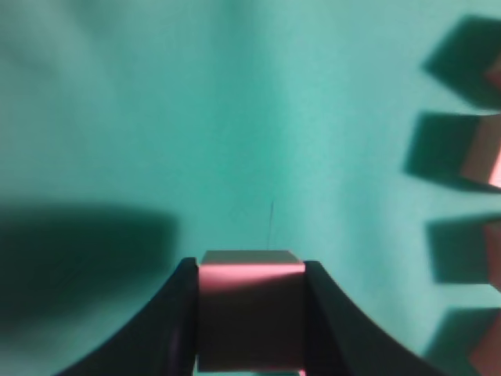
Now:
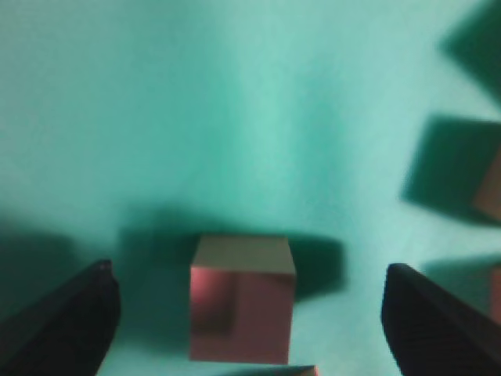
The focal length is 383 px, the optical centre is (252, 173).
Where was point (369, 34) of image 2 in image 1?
[372, 53]
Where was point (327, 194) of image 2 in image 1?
[347, 170]
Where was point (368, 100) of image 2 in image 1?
[374, 100]
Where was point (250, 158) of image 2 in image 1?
[289, 145]
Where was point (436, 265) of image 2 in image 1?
[436, 223]
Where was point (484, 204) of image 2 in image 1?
[467, 172]
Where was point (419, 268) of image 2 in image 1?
[422, 226]
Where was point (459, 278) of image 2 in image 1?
[455, 234]
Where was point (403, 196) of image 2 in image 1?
[405, 170]
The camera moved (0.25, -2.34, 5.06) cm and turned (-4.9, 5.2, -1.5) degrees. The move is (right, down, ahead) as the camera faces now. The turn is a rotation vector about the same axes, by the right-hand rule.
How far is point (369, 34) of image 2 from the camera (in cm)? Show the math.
Same point in image 1: (372, 53)
Lens distortion: small
With the camera's turn undone = (372, 53) rotated by (4.9, -5.2, 1.5) degrees = (341, 22)
Disparity in x = 341 - 369 = -28 px
Pixels from centre = 341 - 252 = 89 px
Depth = (focal length * move right - pixels from centre * move ahead) / disparity = (383 * 0.25 - 89 * 5.06) / (-28) = (95.75 - 450.34) / (-28) = -354.59 / (-28) = 12.7 cm
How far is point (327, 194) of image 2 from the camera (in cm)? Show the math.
Same point in image 1: (347, 170)
Lens distortion: small
With the camera's turn undone = (347, 170) rotated by (4.9, -5.2, 1.5) degrees = (312, 139)
Disparity in y = 139 - 194 = -55 px
Pixels from centre = 139 - 173 = -34 px
Depth = (focal length * move down - pixels from centre * move ahead) / disparity = (383 * (-2.34) - (-34) * 5.06) / (-55) = (-896.22 - (-172.04)) / (-55) = -724.18 / (-55) = 13.2 cm
